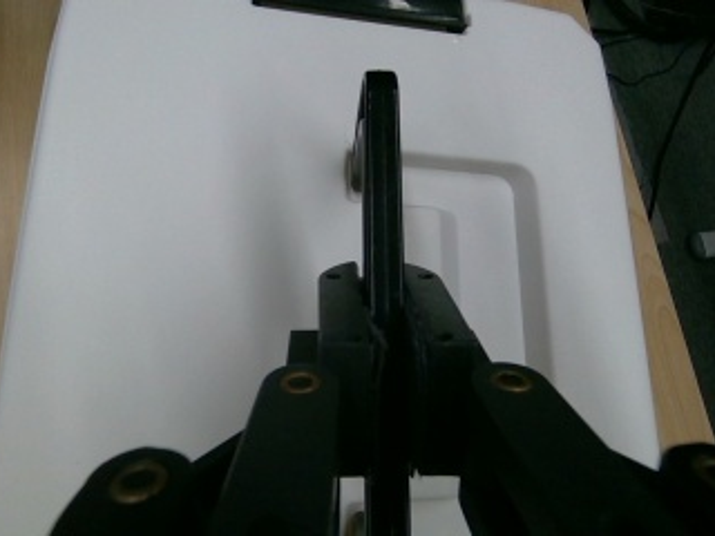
Query: How much farther than pixel x=347, y=358 is pixel x=700, y=235 from the camera in metres?
Result: 1.245 m
Query: What distance separates pixel x=698, y=115 from pixel x=349, y=391 in metres?
Result: 1.761 m
Query: quick check: pixel x=631, y=52 or pixel x=349, y=391 closer to cam?
Result: Pixel x=349, y=391
Query: Now find how far pixel x=347, y=358 is from pixel x=267, y=425. Give it in metres.
Result: 0.020 m
Query: camera distance: pixel x=501, y=391 less than pixel x=698, y=115? Yes or no?
Result: Yes
Query: In this picture, how far from the camera is pixel x=267, y=425 in metres?
Result: 0.061 m
Query: What's the as-the-crow-flies distance from pixel x=501, y=391 to pixel x=700, y=235 in metres?
Result: 1.539 m
